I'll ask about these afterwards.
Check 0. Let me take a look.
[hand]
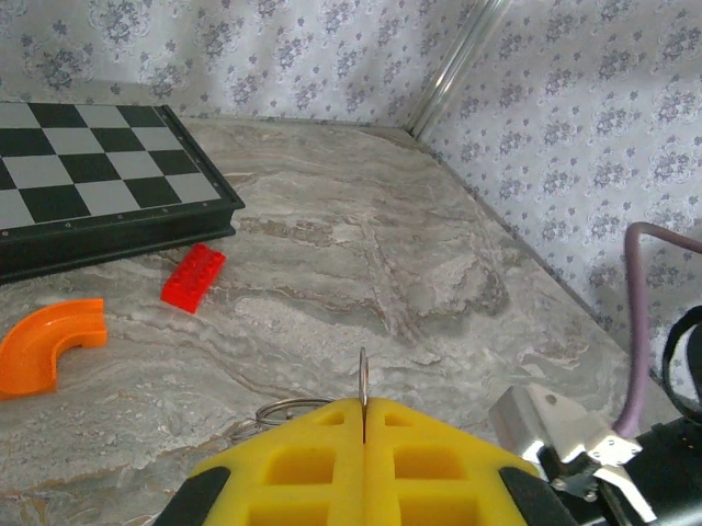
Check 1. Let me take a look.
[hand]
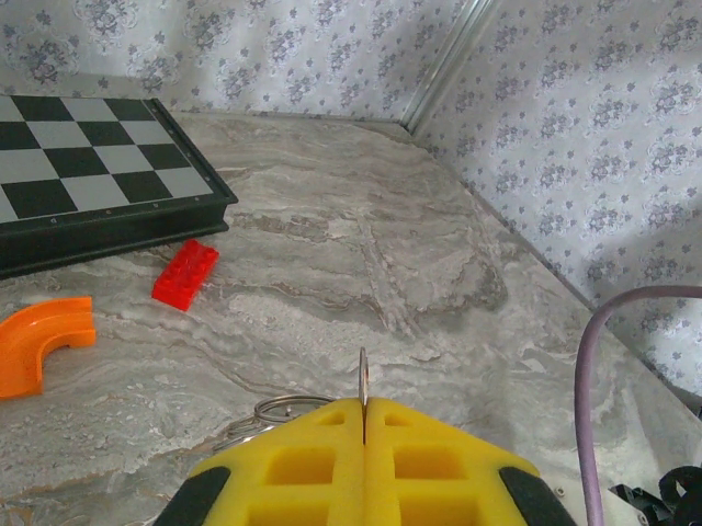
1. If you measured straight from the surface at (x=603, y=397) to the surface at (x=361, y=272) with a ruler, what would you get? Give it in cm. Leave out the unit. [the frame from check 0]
36.1
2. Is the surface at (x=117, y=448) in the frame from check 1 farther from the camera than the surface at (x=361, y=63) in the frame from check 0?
Nope.
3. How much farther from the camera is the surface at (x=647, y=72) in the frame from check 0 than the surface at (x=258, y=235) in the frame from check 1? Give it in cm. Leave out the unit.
18.2
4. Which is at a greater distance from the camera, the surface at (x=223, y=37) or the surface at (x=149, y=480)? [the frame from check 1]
surface at (x=223, y=37)
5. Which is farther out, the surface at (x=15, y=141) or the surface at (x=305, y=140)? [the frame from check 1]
surface at (x=305, y=140)
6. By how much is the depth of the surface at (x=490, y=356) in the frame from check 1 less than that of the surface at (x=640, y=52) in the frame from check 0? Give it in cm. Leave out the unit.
15.4
